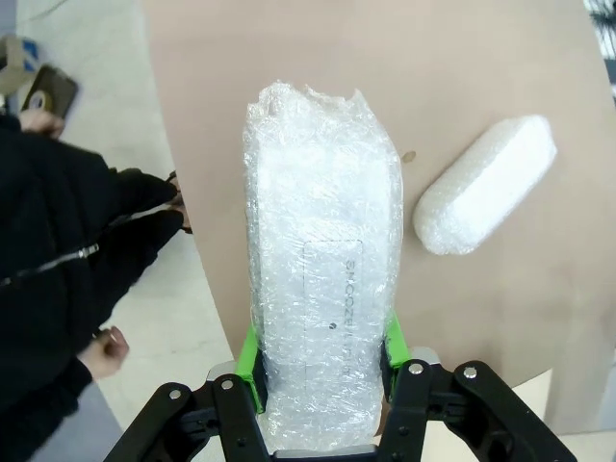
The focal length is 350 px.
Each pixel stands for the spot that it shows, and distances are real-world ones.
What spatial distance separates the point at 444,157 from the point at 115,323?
1.466m

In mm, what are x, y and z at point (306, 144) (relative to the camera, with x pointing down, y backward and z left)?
(-28, -106, 0)

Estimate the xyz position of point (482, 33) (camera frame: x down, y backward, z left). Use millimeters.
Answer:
(-234, -319, -204)

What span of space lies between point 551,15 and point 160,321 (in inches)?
60.15

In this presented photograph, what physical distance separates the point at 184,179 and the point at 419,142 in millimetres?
251

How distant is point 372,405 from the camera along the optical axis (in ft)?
0.434

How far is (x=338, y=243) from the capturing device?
4.42 inches

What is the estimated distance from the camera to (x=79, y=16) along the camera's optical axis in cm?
109.2

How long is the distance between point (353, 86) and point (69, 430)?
2.336 meters

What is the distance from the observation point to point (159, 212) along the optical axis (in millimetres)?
1041

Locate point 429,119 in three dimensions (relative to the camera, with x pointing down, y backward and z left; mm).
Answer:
(-122, -340, -130)

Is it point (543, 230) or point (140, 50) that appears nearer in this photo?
point (543, 230)

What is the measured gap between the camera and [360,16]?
12.53 inches

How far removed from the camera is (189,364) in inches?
53.78

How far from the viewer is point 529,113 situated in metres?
0.338

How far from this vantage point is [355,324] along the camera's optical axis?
12.0 centimetres

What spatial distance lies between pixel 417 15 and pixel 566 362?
1.731 feet

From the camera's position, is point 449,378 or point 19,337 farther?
point 19,337

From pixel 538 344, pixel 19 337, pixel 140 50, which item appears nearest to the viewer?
pixel 19 337

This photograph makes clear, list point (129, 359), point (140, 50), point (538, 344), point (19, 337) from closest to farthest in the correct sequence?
point (19, 337)
point (538, 344)
point (140, 50)
point (129, 359)

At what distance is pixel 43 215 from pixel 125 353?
0.959 feet

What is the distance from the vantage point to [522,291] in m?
0.380

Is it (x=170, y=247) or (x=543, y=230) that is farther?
(x=170, y=247)
